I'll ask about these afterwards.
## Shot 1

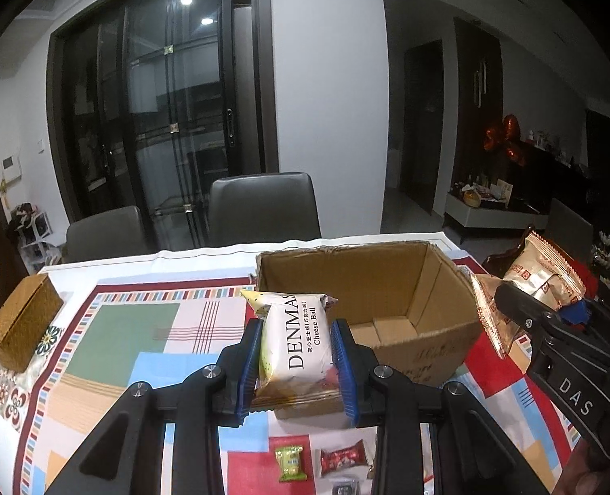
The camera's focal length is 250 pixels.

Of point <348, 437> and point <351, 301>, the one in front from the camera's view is point <348, 437>.
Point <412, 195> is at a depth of one hundred twenty inches.
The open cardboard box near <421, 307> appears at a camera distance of thirteen inches.
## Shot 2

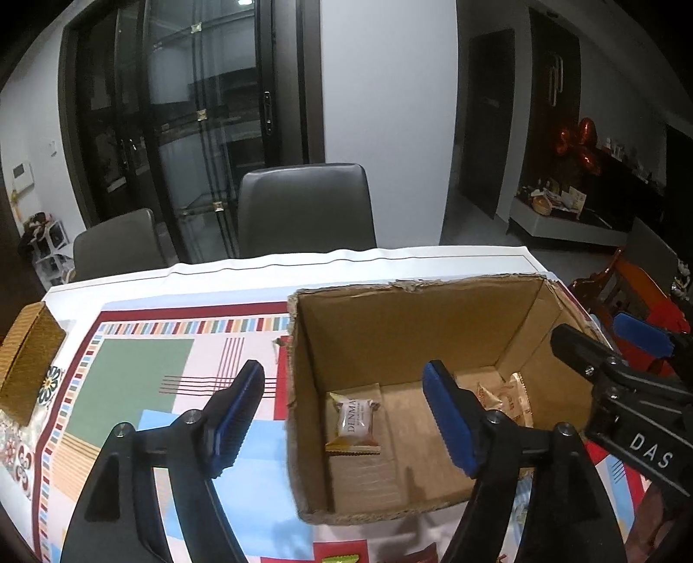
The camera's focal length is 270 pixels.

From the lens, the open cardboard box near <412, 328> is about nine inches away.
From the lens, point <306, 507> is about three inches away.
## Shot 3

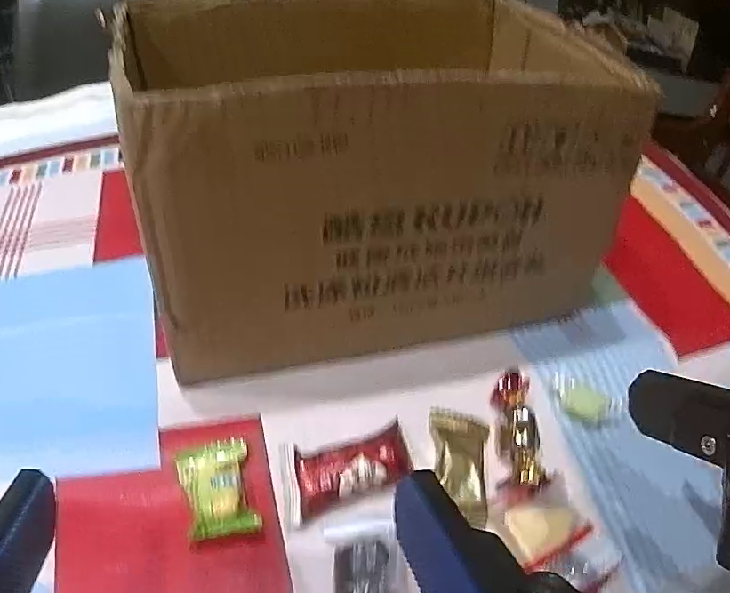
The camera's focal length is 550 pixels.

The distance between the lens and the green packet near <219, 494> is eight inches.
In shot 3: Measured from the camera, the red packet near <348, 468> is eight inches away.
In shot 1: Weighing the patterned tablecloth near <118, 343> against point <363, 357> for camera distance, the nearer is point <363, 357>.
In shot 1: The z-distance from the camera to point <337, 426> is nine inches.
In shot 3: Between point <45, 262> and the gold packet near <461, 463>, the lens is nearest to the gold packet near <461, 463>.
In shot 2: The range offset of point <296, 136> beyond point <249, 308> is twenty-six inches.
